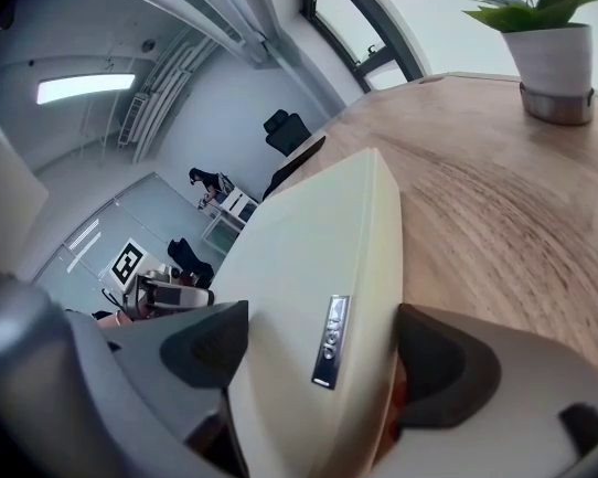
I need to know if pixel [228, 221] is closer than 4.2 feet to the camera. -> No
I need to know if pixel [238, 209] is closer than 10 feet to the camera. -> Yes
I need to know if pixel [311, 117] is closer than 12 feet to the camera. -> Yes
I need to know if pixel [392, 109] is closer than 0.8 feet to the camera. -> No
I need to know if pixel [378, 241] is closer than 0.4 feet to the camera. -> Yes
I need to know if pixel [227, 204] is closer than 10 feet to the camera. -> Yes
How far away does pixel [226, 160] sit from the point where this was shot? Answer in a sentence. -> I'd estimate 9.4 feet.
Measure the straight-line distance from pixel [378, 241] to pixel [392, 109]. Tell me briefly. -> 1.5 feet
